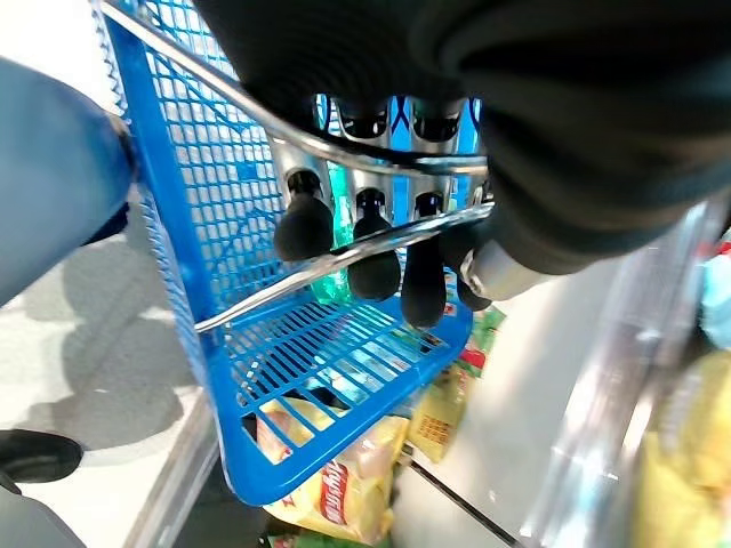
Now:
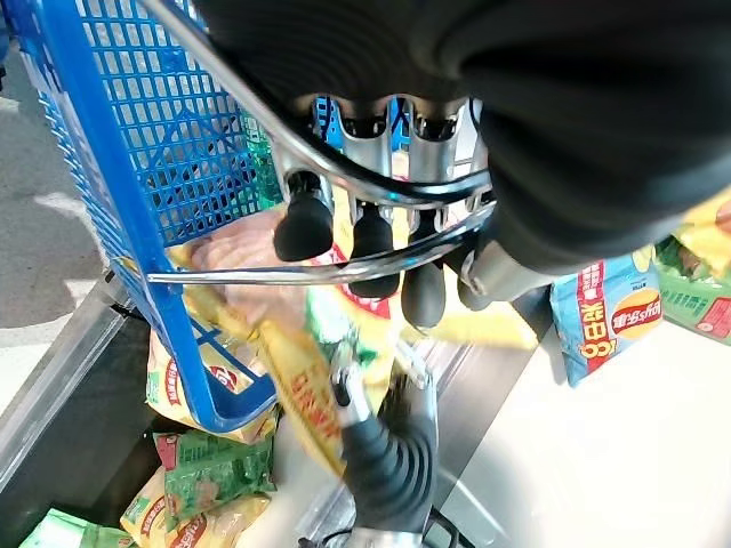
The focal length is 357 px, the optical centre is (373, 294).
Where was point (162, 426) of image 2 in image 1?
[276, 528]
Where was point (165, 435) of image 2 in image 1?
[280, 538]
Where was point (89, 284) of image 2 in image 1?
[196, 390]
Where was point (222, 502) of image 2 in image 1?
out of view
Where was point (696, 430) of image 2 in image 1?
out of view
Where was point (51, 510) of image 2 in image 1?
out of view
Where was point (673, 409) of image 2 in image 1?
out of view
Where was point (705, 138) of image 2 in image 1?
on the gripper
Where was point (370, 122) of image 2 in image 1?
on the gripper
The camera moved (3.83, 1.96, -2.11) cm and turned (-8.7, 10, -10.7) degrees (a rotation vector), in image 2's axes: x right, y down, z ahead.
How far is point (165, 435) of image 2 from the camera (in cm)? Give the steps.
Same point in image 1: (280, 538)
Lens distortion: small
Corrected for the turn = (280, 538) rotated by (8.7, -10, 10.7) degrees = (182, 453)
Disparity in y = 453 - 435 = 18 px
Pixels from centre = 453 - 294 = 159 px
Depth = (focal length * move down - pixels from centre * move ahead) / disparity = (357 * 1.96 - 159 * (-2.11)) / 18 = (699.72 - (-335.49)) / 18 = 1035.21 / 18 = 57.5 cm
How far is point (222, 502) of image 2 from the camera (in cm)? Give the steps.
Same point in image 1: out of view, so can't triangulate
Depth ≈ 59.7 cm
